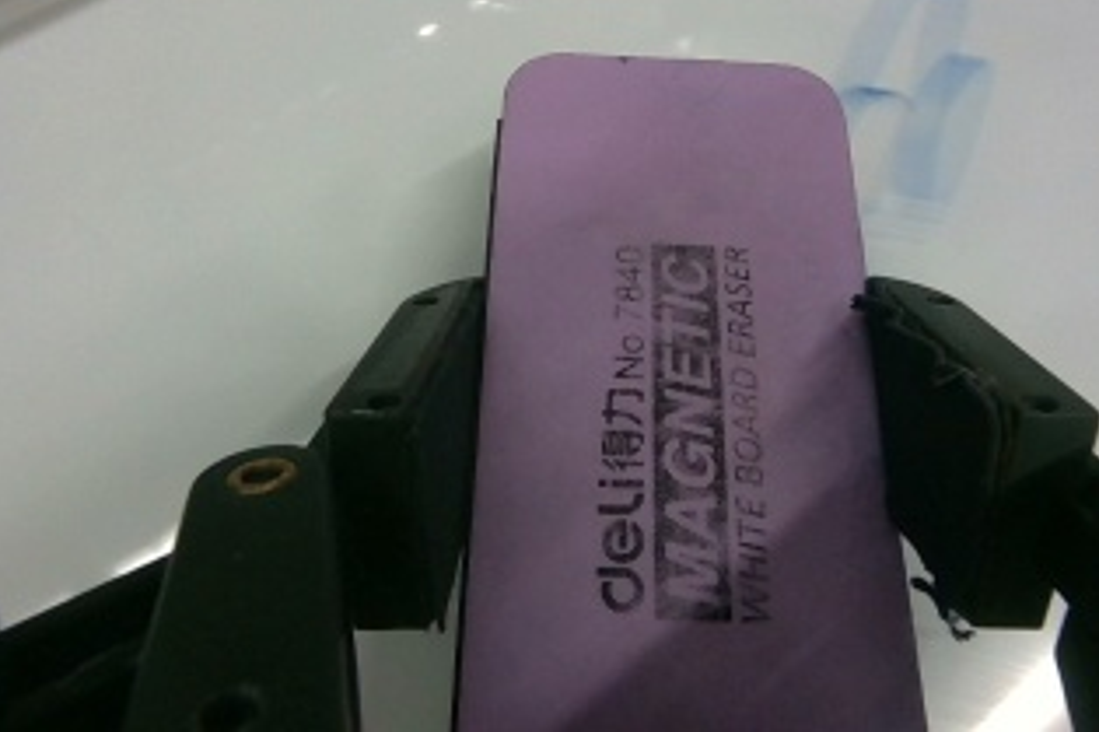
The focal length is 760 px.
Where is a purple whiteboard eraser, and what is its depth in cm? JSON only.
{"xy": [687, 600], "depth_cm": 7.8}
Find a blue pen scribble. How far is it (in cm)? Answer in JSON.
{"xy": [929, 103], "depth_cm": 14.8}
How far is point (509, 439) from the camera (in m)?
0.083
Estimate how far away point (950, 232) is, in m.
0.137
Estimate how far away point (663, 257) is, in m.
0.092
